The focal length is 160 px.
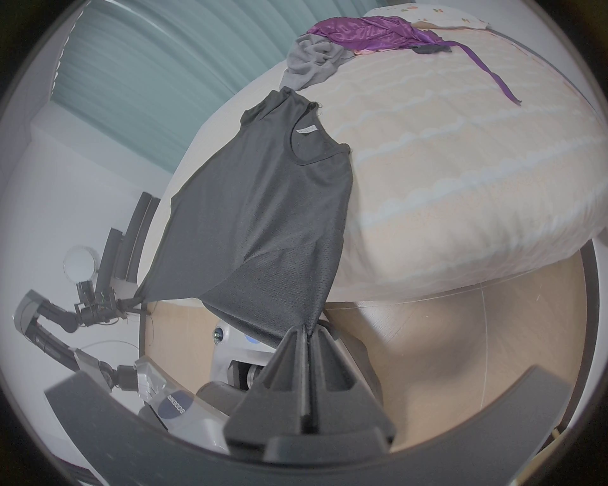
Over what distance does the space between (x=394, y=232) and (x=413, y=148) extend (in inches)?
4.11

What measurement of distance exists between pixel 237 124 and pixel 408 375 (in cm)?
99.8

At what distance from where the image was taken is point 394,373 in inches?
14.63

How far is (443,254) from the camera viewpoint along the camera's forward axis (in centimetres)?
12.1

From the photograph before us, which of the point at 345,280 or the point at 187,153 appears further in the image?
the point at 187,153

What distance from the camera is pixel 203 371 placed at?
2.555 feet

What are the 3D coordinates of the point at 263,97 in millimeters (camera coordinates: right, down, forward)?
(-154, -550, 483)

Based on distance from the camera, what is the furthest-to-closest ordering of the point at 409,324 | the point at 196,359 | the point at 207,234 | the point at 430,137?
the point at 196,359, the point at 409,324, the point at 207,234, the point at 430,137

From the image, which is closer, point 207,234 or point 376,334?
point 207,234

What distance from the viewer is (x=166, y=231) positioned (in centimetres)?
44.7

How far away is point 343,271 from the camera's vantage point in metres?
0.164

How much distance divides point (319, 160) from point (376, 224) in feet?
0.353

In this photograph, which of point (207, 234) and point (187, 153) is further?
point (187, 153)

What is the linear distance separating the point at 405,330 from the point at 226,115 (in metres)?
1.231

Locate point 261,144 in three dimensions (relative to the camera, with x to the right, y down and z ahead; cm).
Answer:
(-8.1, -19.0, 28.1)

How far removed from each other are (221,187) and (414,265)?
0.363 metres

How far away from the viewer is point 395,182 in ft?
0.482

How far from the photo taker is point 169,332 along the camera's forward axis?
1142 millimetres

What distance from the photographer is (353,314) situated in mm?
508

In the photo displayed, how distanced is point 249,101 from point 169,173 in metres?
2.557

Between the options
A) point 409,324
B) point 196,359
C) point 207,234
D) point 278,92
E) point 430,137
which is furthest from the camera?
point 196,359

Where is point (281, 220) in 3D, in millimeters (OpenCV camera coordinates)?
(-26, -26, 188)

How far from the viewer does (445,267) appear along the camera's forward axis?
128 mm
